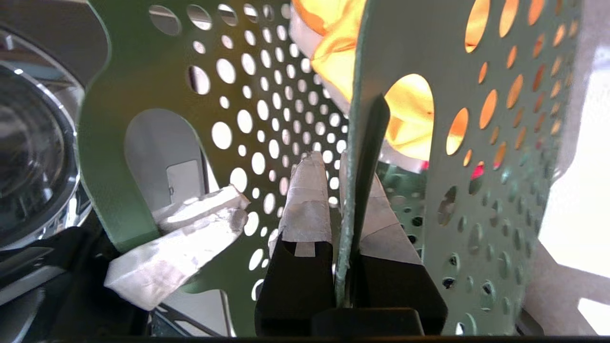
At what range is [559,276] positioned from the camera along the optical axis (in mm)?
534

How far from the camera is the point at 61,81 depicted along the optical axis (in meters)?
0.699

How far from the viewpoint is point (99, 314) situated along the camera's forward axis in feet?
0.492

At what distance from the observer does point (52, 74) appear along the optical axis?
26.92 inches

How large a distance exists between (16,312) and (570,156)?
0.658 metres

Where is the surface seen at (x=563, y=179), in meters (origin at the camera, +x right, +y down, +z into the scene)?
(0.424, 0.013, 0.498)

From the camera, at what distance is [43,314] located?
0.443 feet

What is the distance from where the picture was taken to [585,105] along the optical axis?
457 millimetres

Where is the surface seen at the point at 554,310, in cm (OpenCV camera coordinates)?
(45.4, 25.2, 55.1)

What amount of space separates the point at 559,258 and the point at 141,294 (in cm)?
65.8

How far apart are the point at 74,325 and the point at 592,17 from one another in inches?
25.65

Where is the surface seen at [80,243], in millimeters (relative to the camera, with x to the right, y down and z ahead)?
(-117, 37, 159)

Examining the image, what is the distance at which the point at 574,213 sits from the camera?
0.501 metres

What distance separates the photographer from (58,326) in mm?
134

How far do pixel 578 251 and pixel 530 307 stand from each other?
0.141 metres

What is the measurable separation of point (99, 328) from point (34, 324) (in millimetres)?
25

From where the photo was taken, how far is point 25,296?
139 mm
